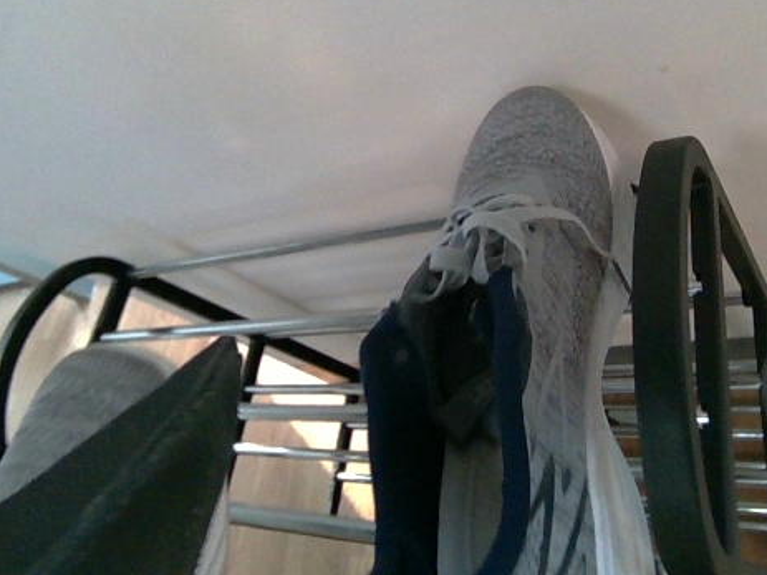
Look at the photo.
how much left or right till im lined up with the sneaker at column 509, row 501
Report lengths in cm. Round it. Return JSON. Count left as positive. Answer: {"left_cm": -1}
